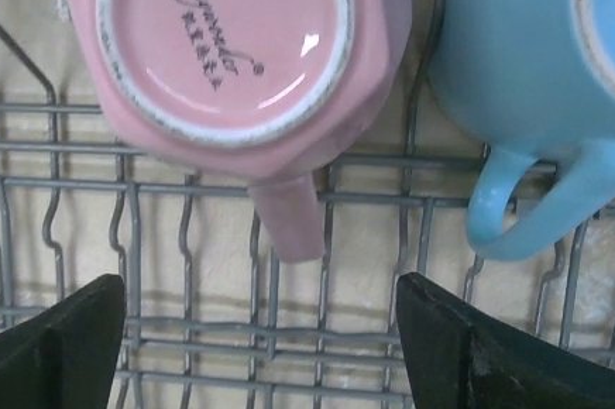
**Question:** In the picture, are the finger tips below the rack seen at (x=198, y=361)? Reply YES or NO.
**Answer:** NO.

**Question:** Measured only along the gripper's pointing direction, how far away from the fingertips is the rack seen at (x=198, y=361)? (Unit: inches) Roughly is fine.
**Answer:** Looks like 1 in.

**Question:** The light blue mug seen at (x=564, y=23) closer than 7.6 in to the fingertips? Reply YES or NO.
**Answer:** YES

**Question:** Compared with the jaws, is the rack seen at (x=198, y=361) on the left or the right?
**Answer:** The answer is left.

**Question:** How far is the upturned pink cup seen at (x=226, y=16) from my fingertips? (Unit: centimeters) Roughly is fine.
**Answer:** I'd put it at 7 cm.

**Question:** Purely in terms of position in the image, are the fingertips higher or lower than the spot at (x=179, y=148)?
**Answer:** The fingertips are lower in the image.

